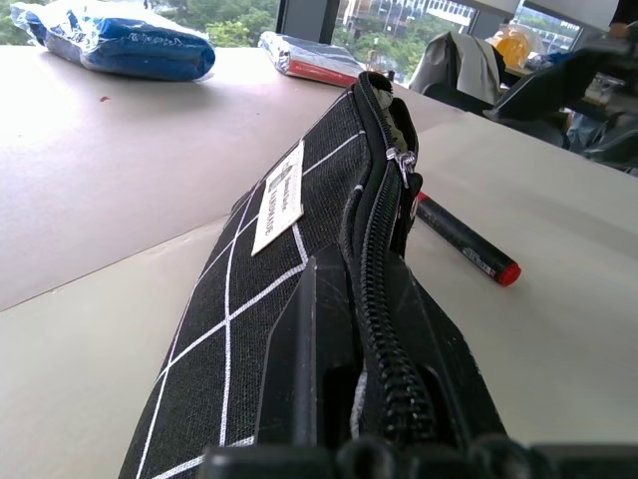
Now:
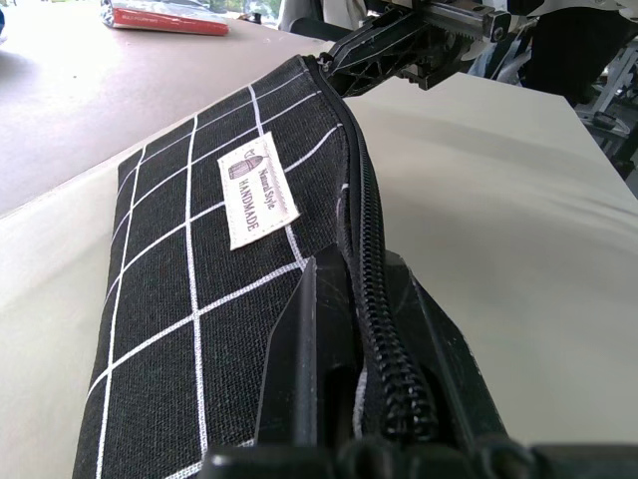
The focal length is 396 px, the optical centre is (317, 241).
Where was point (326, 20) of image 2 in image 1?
[459, 87]
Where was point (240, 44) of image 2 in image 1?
hidden
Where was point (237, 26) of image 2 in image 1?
hidden
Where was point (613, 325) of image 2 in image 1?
out of view
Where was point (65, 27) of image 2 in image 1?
[249, 70]
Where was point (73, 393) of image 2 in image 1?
hidden
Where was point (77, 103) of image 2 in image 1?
[263, 137]
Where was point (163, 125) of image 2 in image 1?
hidden
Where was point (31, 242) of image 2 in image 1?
hidden
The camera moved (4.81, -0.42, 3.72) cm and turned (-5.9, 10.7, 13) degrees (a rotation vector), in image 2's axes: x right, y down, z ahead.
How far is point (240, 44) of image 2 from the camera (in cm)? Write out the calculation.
In image 1: hidden, so can't triangulate
Depth by eye ≈ 54.1 cm
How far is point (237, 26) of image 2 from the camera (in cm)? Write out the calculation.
In image 1: hidden, so can't triangulate
Depth by eye ≈ 63.3 cm
